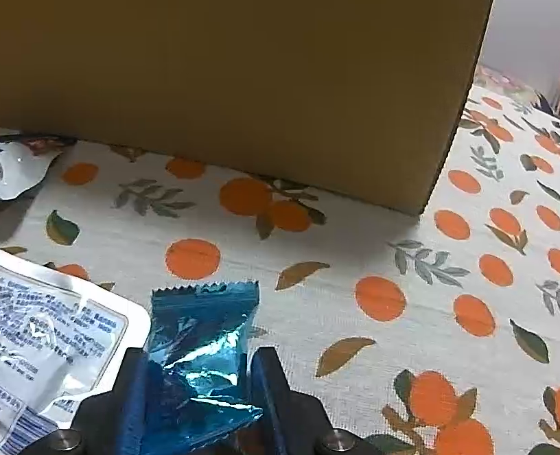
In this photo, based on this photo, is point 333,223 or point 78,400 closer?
point 78,400

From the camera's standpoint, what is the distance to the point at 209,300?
130 millimetres

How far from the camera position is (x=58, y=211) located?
0.170 m

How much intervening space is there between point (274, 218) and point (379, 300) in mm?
57

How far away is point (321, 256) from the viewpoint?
6.73 inches

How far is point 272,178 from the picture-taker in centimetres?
20.4

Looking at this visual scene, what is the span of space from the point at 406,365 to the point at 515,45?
229.2cm

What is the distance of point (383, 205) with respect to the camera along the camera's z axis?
0.198m

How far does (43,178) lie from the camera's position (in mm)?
185

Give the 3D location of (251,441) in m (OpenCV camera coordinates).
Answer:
(-0.006, 0.062, 0.111)

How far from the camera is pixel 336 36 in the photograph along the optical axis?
0.148 m

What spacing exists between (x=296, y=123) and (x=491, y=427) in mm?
143

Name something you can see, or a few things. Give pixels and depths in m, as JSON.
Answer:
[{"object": "shiny blue packet", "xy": [203, 355], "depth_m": 0.115}]

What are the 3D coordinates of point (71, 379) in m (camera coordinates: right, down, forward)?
(-0.061, 0.046, 0.109)

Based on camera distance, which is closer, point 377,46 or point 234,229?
point 377,46

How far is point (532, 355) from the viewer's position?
0.146 metres

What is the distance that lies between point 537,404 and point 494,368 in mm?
24
